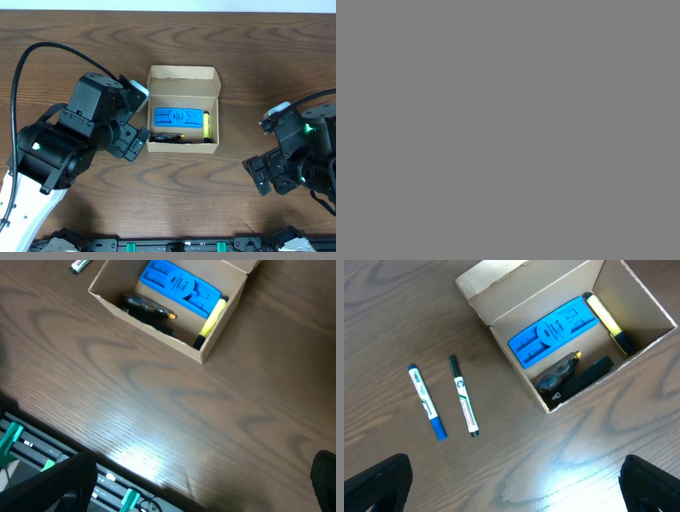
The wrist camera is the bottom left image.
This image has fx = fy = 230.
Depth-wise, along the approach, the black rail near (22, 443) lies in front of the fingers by 23.8cm.
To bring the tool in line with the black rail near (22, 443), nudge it left.
